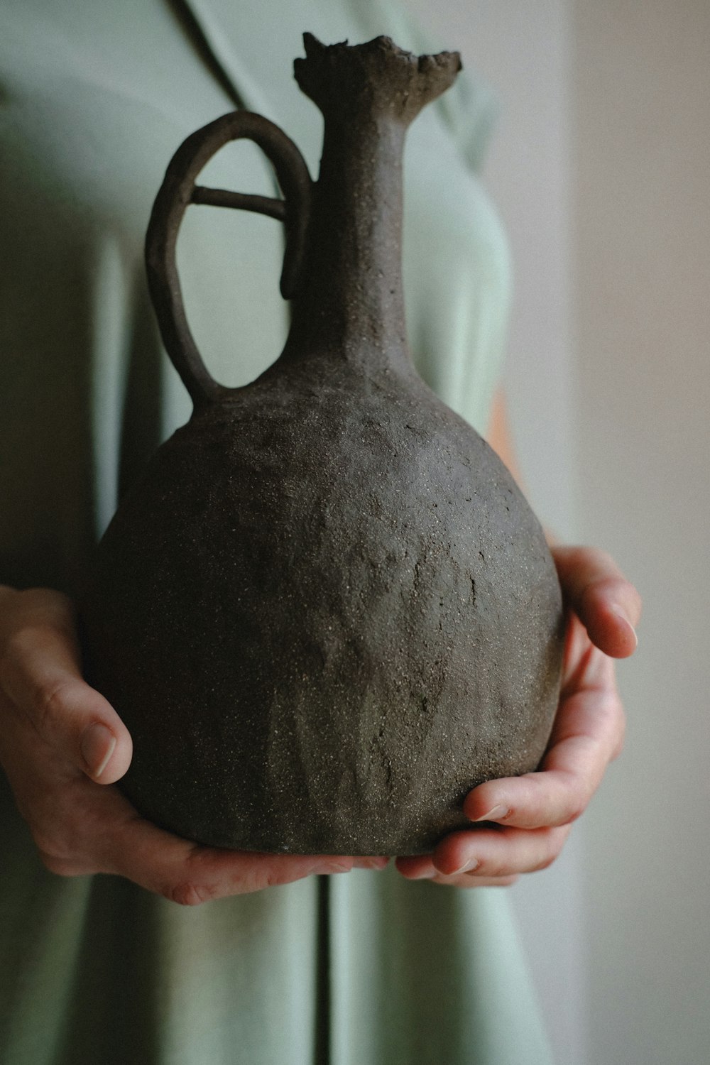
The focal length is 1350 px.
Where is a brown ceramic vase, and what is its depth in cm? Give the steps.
Position in the image: (325, 534)
Opposite edges: (325, 48), (325, 847)
Apparent size = 847 - 48 = 799 px
Physical size ~ 26.8 cm
Distance from the camera = focal length * physical size / apparent size = 1350 * 26.8 / 799 = 45.3 cm
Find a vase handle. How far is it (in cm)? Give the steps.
Position in the image: (197, 194)
Opposite edges: (174, 364), (261, 115)
Apparent size = sqrt((261 - 174)**2 + (364 - 115)**2) = 264 px
Physical size ~ 9.7 cm
Distance from the camera = focal length * physical size / apparent size = 1350 * 9.7 / 264 = 49.6 cm
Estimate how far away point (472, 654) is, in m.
0.449
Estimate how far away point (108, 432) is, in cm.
53.9
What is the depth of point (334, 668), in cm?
43.6
